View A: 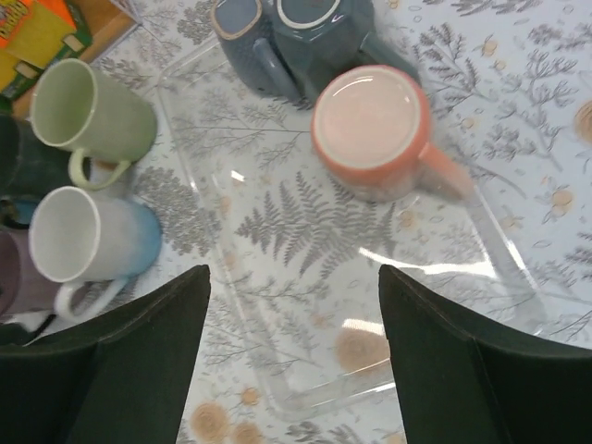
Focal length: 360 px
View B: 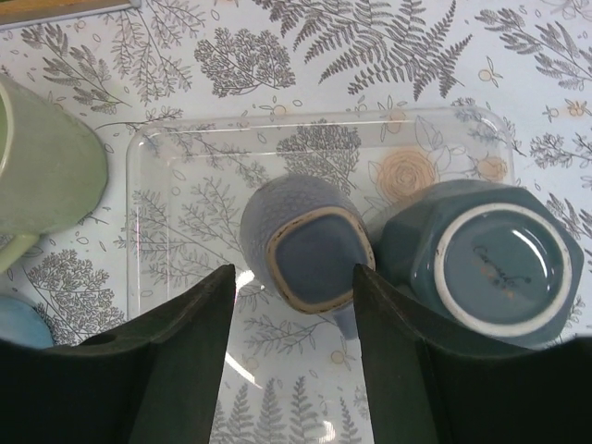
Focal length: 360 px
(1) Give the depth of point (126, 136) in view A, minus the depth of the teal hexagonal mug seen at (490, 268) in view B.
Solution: 25.0cm
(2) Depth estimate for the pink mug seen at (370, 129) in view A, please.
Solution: ~24.3cm
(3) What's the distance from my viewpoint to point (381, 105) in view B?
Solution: ~25.0cm
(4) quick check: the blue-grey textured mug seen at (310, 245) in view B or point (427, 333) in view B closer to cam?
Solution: Point (427, 333) in view B
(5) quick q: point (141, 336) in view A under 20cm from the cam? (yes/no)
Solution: Yes
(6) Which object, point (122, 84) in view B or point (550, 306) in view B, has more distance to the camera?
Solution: Point (122, 84) in view B
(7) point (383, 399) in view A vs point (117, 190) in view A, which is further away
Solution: Point (117, 190) in view A
